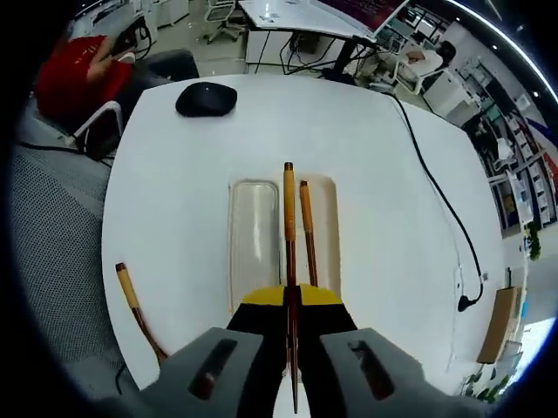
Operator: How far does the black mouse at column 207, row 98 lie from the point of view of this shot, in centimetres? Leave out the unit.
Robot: 22.0
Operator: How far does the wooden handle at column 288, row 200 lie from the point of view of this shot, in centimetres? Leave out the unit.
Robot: 13.0
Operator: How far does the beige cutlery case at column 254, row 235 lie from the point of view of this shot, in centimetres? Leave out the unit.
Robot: 19.4
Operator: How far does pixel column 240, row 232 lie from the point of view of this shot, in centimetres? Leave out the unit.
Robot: 19.2
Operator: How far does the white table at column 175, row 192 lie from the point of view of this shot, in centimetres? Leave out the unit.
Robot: 19.1
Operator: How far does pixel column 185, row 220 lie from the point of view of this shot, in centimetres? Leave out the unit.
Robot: 18.3
